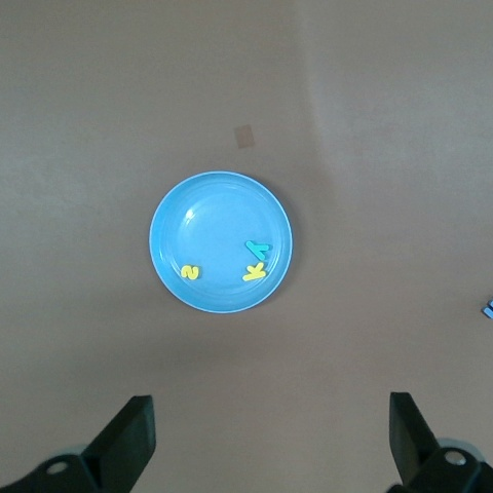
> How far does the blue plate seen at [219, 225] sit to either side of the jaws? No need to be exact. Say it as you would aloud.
four inches to the left
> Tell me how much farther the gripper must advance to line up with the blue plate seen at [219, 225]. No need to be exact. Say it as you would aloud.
sixteen inches
